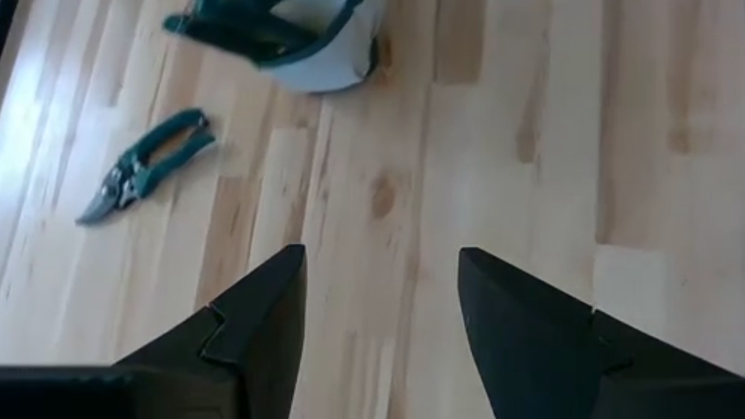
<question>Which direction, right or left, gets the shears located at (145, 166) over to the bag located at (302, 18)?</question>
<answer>Right</answer>
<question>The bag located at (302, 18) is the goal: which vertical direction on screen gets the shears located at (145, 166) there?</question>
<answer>Up</answer>
